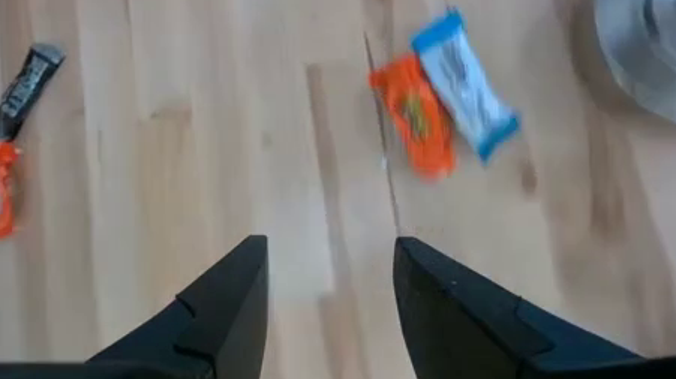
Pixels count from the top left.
Exercise: find the lateral displacement from the fingertips to the orange candy seen at x=417, y=111.
6.2 cm to the right.
The orange candy seen at x=417, y=111: still ahead of the fingertips after they advance 10 cm in the direction they face?
Yes.
